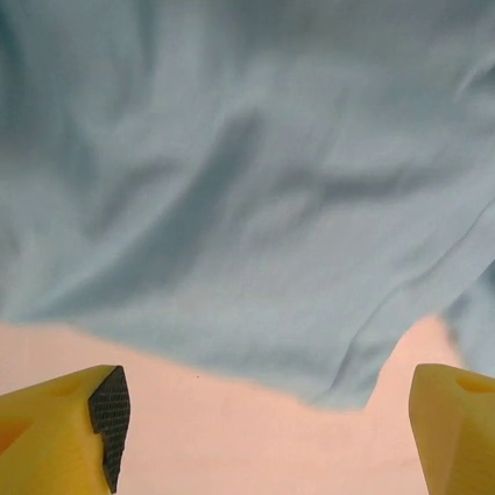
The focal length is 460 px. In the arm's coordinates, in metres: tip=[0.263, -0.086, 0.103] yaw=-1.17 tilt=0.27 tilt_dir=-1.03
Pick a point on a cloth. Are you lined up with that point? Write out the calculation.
Cloth: at (232, 156)
Where the gripper would land: (204, 222)
Error right in the image ≈ 0.011 m
Error up in the image ≈ 0.024 m
Image right, in the arm's axes = (cos(yaw), sin(yaw)) = (cos(-1.17), sin(-1.17)) = (0.390, -0.921)
Image up, in the arm's axes = (-sin(yaw), cos(yaw)) = (0.921, 0.390)
Move = error right × image right + error up × image up = 0.011 × (0.390, -0.921) + 0.024 × (0.921, 0.390) = (0.026, -0.001) m
Target = tip + move = (0.263, -0.086) + (0.026, -0.001) = (0.289, -0.087) m
Length of the move = √(0.026² + (-0.001)²) = 0.026 m
Lined up (within 0.02 m)? 0.026 ≥ 0.02, so no
